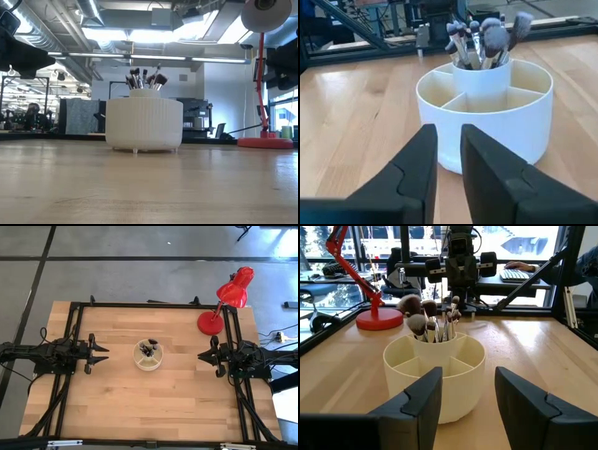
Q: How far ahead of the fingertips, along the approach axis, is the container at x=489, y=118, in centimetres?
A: 16.1
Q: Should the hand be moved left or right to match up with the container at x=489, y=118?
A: right
